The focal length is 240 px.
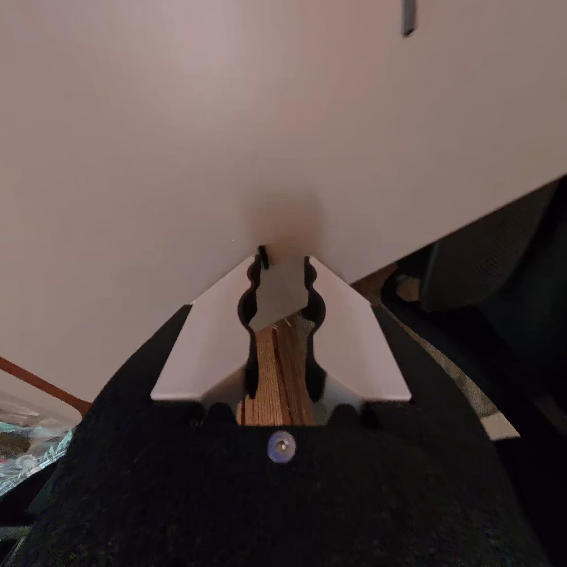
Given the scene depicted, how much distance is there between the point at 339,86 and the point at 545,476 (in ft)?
1.202

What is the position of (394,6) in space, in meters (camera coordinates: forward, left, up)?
(0.105, -0.049, 0.122)

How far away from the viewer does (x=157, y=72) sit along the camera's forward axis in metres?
0.106

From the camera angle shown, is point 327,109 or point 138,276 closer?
point 327,109

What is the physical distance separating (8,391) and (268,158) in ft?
0.872

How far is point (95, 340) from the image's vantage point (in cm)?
17.5

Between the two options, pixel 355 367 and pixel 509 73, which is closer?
pixel 355 367

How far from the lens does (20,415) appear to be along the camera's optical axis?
20.2 centimetres

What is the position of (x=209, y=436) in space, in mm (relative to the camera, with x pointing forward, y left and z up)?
(52, 16, -33)

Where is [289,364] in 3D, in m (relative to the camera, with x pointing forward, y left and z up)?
(0.587, -0.016, -0.201)

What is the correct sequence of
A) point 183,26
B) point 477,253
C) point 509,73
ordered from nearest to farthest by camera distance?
point 183,26 → point 509,73 → point 477,253

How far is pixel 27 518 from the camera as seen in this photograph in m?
0.540

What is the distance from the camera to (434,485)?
0.045 metres

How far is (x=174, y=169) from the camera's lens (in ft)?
0.414

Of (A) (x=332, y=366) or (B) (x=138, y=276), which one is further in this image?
(B) (x=138, y=276)

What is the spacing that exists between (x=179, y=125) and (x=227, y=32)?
0.142ft

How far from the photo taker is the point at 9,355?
0.172m

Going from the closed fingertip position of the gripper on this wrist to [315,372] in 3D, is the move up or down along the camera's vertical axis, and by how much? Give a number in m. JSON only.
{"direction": "down", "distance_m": 0.041}

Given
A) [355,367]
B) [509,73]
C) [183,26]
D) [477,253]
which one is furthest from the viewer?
[477,253]

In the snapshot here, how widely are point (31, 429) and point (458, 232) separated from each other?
41.0 cm

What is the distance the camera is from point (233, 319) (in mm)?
87

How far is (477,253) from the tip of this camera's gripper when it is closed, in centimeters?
18.8

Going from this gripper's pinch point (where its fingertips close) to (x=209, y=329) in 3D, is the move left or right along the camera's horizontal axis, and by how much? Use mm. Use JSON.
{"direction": "left", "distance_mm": 26}

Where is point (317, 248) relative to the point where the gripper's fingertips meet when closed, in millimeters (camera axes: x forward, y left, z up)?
(6, -22, 9)

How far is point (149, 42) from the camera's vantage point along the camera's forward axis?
0.101 metres

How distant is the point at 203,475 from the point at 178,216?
0.421 feet

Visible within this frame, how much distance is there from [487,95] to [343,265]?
0.381ft
